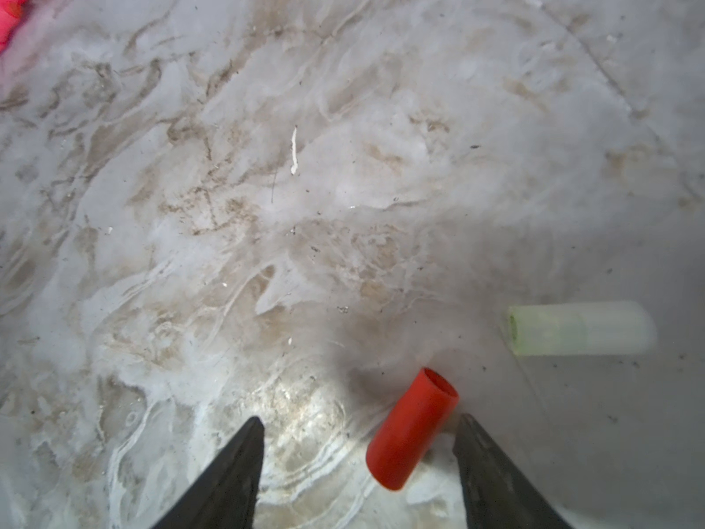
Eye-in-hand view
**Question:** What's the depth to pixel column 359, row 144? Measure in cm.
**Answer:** 12.1

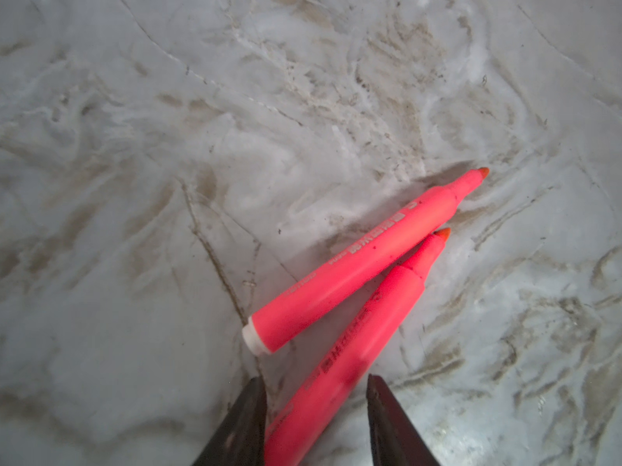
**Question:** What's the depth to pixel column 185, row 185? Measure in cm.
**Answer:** 11.3

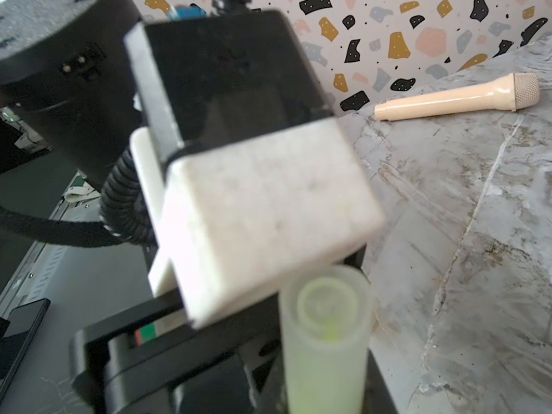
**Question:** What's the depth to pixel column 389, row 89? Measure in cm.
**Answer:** 65.0

